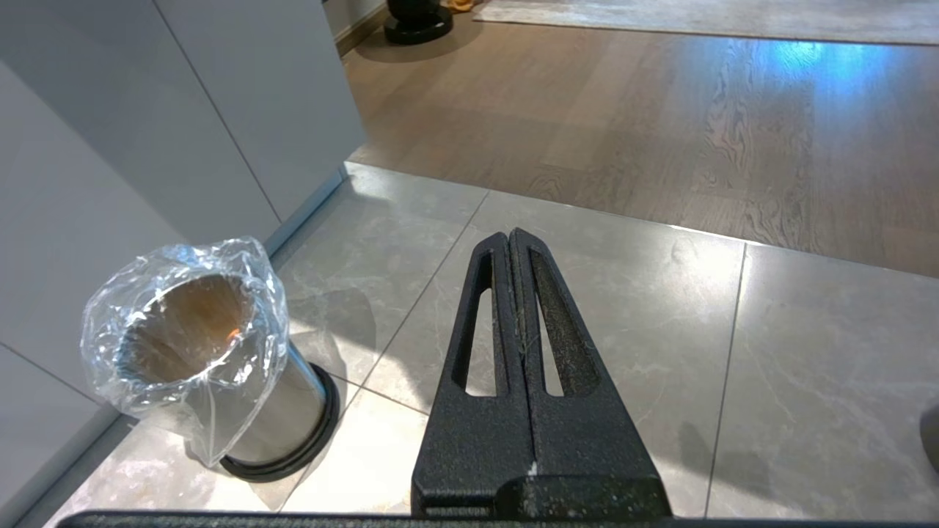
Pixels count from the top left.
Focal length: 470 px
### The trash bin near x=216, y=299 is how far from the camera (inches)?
28.2 inches from the camera.

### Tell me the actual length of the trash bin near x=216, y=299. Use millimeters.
393 millimeters end to end.

